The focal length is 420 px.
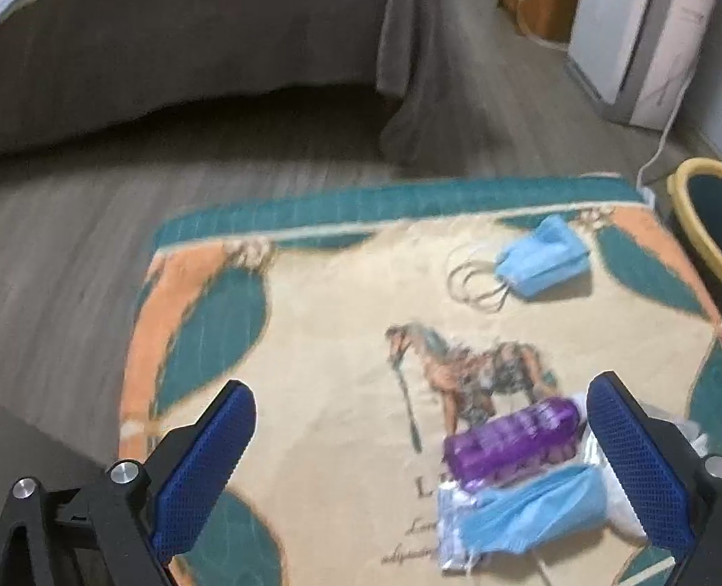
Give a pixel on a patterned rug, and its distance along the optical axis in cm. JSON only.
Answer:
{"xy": [328, 334], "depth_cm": 31.1}

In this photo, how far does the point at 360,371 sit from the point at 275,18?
2.159 feet

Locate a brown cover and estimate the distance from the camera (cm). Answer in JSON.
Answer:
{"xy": [171, 1], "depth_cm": 60.5}

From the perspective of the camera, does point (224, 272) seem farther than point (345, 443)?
Yes

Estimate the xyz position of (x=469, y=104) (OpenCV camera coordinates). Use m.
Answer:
(0.261, -0.473, 0.949)

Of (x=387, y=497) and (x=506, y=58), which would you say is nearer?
(x=387, y=497)

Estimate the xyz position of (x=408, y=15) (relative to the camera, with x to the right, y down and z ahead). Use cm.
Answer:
(6.4, -46.2, 58.7)

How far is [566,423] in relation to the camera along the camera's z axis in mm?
234

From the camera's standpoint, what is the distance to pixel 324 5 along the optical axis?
601 millimetres

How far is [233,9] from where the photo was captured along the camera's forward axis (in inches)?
24.34

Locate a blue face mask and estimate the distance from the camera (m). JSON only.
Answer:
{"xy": [532, 517], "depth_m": 0.188}

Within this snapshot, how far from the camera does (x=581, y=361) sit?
28.3 cm

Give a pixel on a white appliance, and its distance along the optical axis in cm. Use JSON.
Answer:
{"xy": [648, 21], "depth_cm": 67.3}

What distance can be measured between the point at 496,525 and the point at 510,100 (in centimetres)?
104.5

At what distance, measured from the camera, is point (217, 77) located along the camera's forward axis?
72.5cm

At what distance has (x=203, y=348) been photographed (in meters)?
0.304

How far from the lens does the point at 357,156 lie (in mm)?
816

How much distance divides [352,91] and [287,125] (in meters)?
0.217

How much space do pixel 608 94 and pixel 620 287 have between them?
0.885m

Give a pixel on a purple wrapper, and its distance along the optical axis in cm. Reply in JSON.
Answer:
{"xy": [515, 439], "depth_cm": 22.8}

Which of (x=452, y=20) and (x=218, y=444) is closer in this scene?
(x=218, y=444)

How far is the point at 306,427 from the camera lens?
268mm
